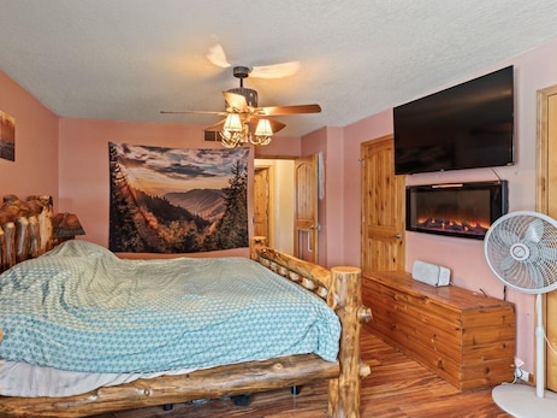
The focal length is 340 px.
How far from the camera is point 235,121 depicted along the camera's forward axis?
98.1 inches

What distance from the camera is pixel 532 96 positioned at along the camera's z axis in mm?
2537

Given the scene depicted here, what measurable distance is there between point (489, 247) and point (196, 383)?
201cm

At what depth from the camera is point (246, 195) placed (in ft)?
15.7

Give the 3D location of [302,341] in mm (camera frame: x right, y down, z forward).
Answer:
(129, 759, 2030)

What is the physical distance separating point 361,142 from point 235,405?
3254mm

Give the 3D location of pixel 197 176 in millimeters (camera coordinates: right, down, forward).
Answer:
(-1089, -437, 4485)

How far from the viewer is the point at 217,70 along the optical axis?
259 cm

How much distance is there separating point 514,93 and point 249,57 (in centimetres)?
196

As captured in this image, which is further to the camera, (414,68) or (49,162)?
(49,162)

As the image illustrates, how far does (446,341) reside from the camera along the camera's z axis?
2.62m

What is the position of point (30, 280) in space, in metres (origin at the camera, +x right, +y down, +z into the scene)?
(-1.38, 0.39, 1.81)

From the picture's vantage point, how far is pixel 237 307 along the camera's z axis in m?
1.94

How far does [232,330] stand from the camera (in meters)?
1.89

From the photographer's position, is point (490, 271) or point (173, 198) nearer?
point (490, 271)

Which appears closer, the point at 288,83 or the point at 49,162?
the point at 288,83

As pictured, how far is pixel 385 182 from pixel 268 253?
5.49ft

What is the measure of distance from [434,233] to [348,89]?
155cm

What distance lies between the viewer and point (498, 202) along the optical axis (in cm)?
274

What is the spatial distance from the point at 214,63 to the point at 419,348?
2.74 meters

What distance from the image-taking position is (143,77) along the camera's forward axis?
273 centimetres

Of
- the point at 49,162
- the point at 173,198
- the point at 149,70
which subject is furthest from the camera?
the point at 173,198

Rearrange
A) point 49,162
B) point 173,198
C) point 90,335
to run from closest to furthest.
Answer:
point 90,335, point 49,162, point 173,198
